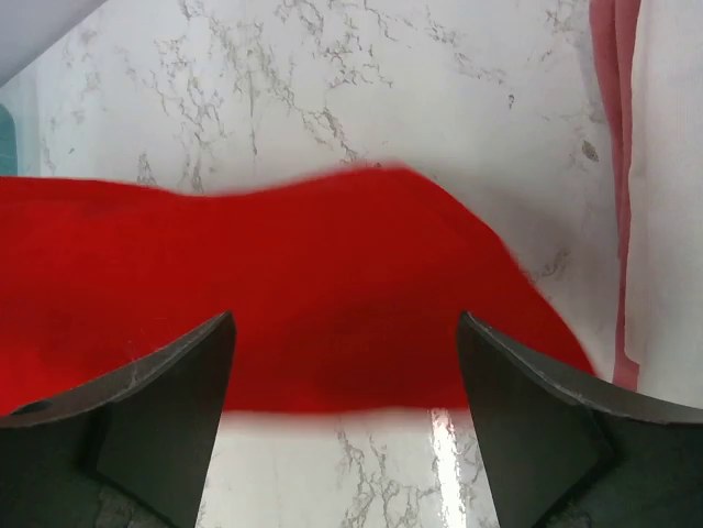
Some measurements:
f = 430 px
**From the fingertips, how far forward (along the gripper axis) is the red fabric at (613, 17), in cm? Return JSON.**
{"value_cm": 11.6}

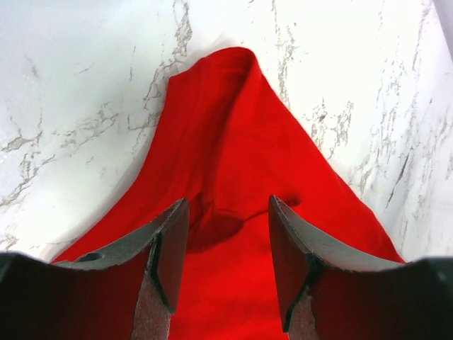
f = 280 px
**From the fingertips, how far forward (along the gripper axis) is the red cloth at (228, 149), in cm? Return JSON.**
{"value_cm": 6.1}

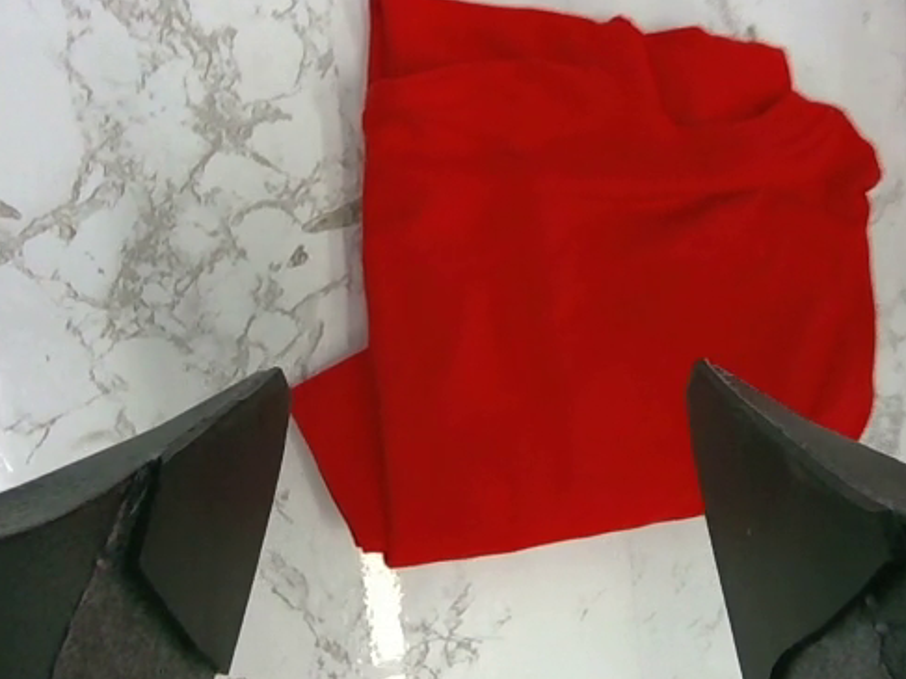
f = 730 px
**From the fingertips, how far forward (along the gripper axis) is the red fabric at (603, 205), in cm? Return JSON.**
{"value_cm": 13.7}

